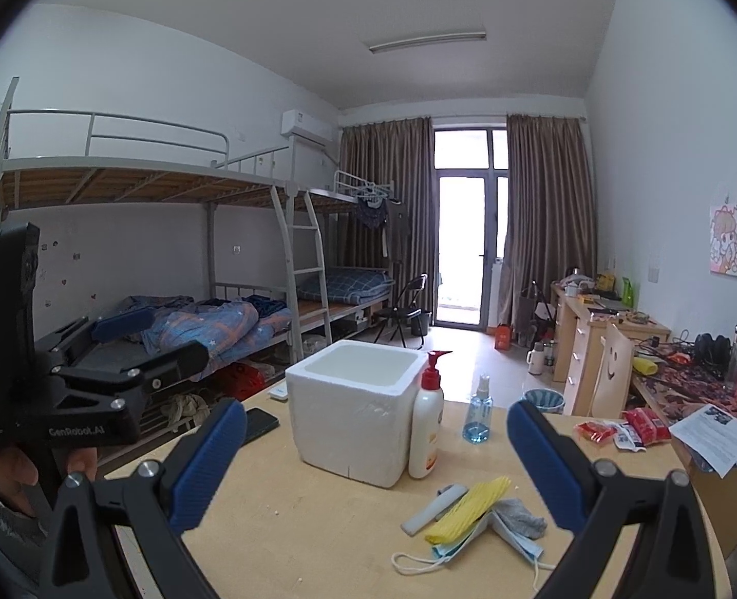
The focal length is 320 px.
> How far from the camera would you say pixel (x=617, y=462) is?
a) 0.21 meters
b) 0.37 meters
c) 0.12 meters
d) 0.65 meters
b)
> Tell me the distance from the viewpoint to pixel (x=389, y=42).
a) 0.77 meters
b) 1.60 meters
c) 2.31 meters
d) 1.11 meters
c)
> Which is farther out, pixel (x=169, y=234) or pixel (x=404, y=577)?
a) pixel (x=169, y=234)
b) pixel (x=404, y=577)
a)
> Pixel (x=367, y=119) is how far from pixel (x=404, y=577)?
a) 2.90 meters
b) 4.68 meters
b)
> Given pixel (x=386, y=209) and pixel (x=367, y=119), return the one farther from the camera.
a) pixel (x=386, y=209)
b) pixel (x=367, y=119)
b)
